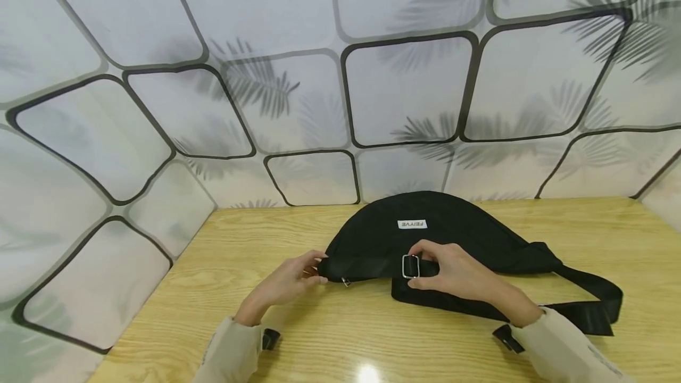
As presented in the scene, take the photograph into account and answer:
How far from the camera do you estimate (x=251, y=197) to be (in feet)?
2.125

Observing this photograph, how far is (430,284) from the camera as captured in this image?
351mm

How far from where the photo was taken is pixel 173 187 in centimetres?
56.1

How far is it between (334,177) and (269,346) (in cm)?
36.1

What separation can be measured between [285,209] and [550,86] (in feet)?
1.925

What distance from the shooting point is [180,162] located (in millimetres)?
567

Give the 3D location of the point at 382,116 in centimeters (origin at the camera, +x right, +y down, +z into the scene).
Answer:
(7.6, -14.6, 45.1)

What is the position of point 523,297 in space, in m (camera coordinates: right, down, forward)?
(0.222, 0.143, 0.309)

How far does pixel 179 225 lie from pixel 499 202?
0.731 m

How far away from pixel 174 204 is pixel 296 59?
429 mm

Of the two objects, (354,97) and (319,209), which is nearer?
(354,97)

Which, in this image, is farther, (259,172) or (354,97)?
(259,172)

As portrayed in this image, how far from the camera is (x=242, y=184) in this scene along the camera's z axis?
0.612 meters

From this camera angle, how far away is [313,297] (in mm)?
458

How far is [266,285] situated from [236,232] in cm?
28.8

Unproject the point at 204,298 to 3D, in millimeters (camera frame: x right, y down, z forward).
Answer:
(-250, 221, 474)

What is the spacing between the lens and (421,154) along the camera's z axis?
1.674 feet

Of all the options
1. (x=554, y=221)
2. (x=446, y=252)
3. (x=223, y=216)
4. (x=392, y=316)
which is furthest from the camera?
(x=223, y=216)

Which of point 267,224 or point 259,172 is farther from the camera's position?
point 267,224

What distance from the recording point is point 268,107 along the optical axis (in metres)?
0.452

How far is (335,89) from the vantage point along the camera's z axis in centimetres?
42.2

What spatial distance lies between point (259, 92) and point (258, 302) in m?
0.363

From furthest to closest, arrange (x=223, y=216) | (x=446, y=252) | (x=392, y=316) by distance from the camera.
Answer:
(x=223, y=216), (x=392, y=316), (x=446, y=252)
